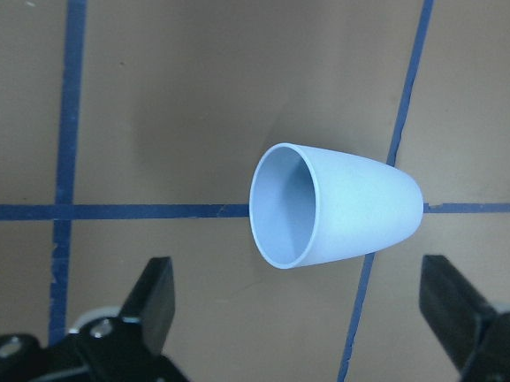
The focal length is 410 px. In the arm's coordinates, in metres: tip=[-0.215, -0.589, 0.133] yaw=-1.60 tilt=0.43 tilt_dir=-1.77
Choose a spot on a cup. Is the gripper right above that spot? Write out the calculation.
Cup: at (324, 205)
Where the gripper would land: (206, 177)
Gap right in the picture ≈ 0.046 m
Gap up in the picture ≈ -0.001 m
Picture right, in the arm's axes = (cos(yaw), sin(yaw)) = (cos(-1.60), sin(-1.60)) = (-0.029, -1.000)
Picture up, in the arm's axes = (-sin(yaw), cos(yaw)) = (1.000, -0.029)
Move = gap right × picture right + gap up × picture up = 0.046 × (-0.029, -1.000) + (-0.001) × (1.000, -0.029) = (-0.002, -0.046) m
Target = tip + move = (-0.215, -0.589) + (-0.002, -0.046) = (-0.217, -0.635) m
Distance to move = √((-0.002)² + (-0.046)²) = 0.046 m
Lined up (within 0.02 m)? 0.046 ≥ 0.02, so no
